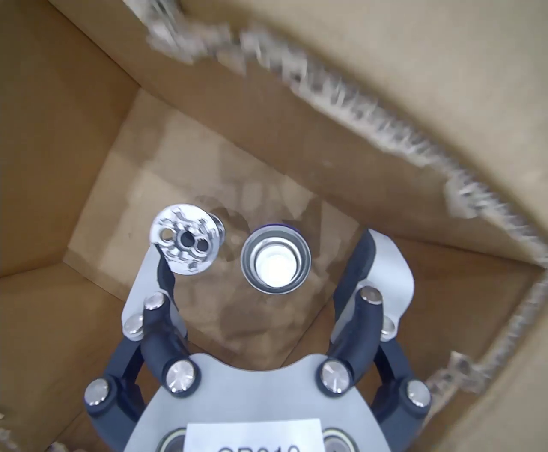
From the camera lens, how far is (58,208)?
0.648ft

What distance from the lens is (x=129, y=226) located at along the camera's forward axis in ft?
0.756

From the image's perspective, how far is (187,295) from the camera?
0.237 m

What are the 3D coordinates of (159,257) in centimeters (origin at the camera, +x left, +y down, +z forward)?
(5.3, 1.4, 10.1)

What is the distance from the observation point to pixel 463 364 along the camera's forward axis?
85mm

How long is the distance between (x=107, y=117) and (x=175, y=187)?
92 millimetres

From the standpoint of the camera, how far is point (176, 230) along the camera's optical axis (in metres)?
0.174

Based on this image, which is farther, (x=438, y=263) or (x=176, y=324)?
(x=438, y=263)

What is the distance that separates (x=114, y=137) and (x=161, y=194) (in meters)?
0.079

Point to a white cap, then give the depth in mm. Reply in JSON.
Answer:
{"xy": [277, 265], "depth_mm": 120}

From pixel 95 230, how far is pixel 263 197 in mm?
197

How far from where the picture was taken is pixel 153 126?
218 millimetres

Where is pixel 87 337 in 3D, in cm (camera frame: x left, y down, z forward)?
(16.6, 9.8, 18.3)

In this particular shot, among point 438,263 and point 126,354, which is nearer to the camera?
point 126,354

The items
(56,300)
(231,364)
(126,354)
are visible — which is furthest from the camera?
(231,364)

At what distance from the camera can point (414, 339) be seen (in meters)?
0.117

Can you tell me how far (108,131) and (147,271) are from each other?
7.64 inches

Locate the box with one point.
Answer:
[411,107]

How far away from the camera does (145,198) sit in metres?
0.227
